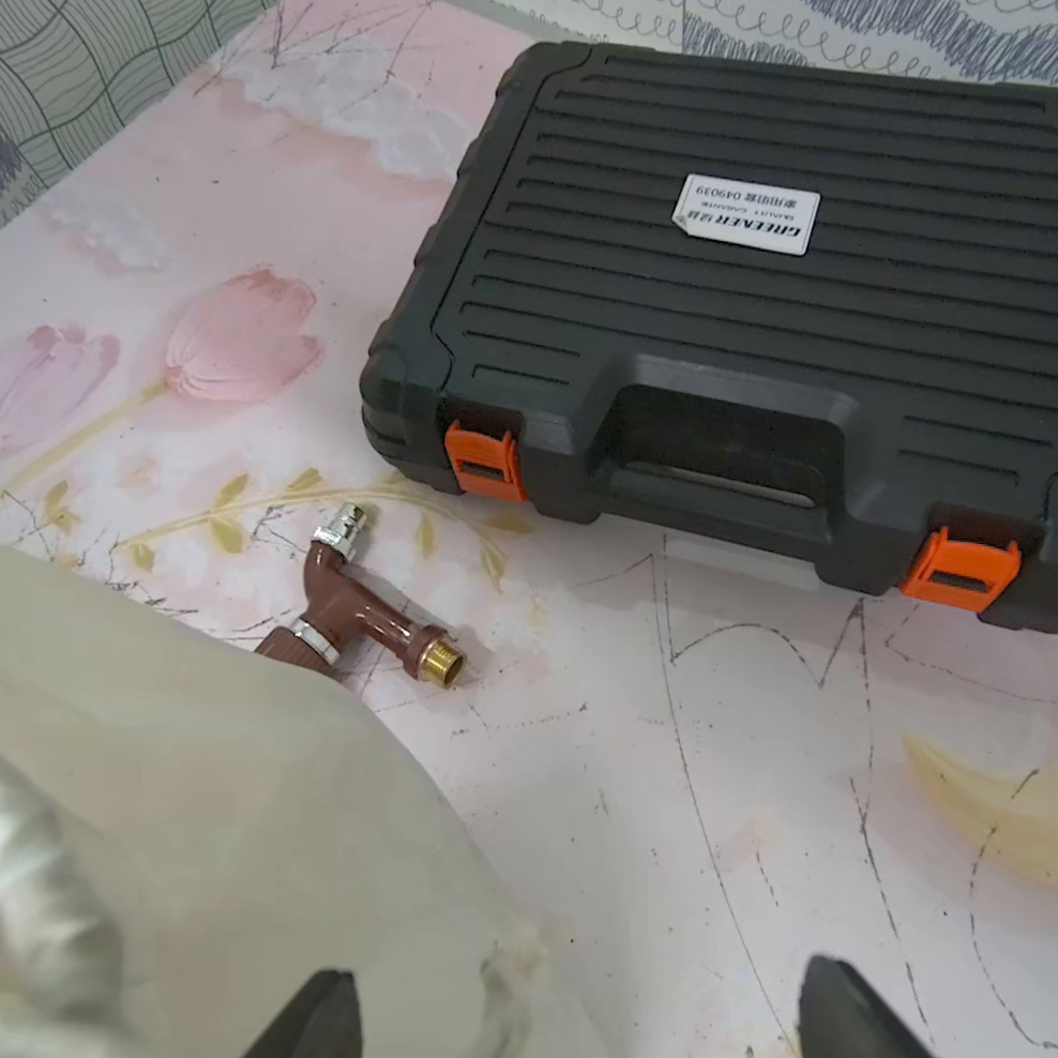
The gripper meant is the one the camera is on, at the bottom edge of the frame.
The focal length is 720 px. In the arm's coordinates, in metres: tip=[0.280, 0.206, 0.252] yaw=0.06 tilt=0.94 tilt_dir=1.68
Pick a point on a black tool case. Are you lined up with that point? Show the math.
Black tool case: pixel (887, 405)
Going straight down, the gripper lands at: (617, 996)
Error right in the picture: about 0.125 m
Error up in the picture: about 0.217 m
Picture right, in the arm's axes = (cos(yaw), sin(yaw)) = (cos(0.06), sin(0.06)) = (0.998, 0.060)
Picture up, in the arm's axes = (-sin(yaw), cos(yaw)) = (-0.060, 0.998)
Move = error right * picture right + error up * picture up = 0.125 * (0.998, 0.060) + 0.217 * (-0.060, 0.998) = (0.112, 0.224) m
Target = tip + move = (0.280, 0.206) + (0.112, 0.224) = (0.392, 0.430) m
Length of the move = sqrt(0.112^2 + 0.224^2) = 0.250 m
Lined up (within 0.02 m)? 0.250 >= 0.02, so no
